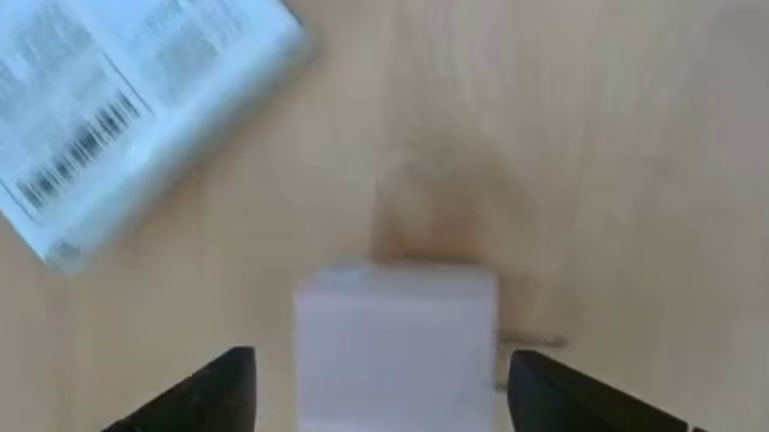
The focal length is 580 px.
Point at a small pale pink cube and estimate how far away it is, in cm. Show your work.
Pixel: (395, 359)
Opposite edges: (297, 355), (496, 364)
Span in pixels = √((496 − 297)² + (364 − 355)²) = 199 px
True span ≈ 3.8 cm
Distance from the camera = focal length × true span ÷ span in pixels = 580 × 3.8 ÷ 199 = 11.1 cm
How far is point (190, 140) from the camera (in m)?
0.136
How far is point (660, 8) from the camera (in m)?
0.119
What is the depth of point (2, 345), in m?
0.179
